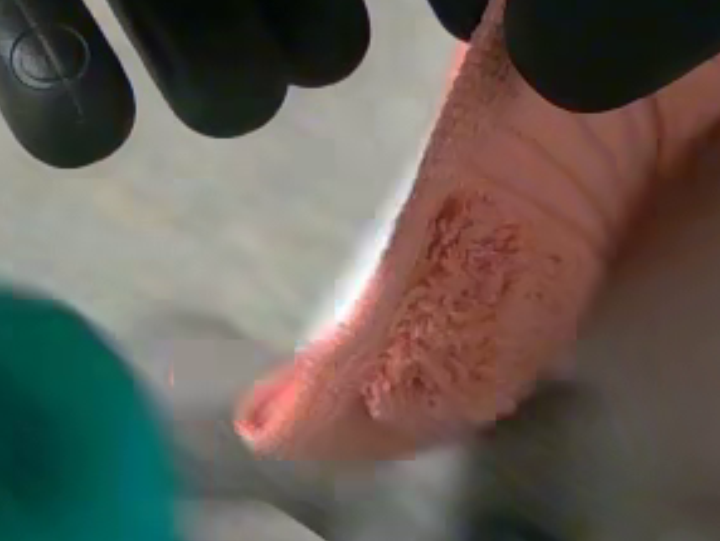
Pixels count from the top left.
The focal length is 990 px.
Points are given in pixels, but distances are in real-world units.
Input: I want to know how far point x=36, y=514 is from point x=61, y=449.
Output: 1.0 centimeters
Input: Range to point x=61, y=449?
(1) 15.4 centimeters
(2) 21.7 centimeters
(3) 10.9 centimeters
Output: 1
Input: Which one's nearer, point x=137, y=177 or point x=6, y=527?
(1) point x=137, y=177
(2) point x=6, y=527
Output: 2
Input: What's the 3D distance point x=137, y=177 to point x=6, y=527?
(1) 102.8 centimeters
(2) 66.7 centimeters
(3) 43.3 centimeters
Output: 3
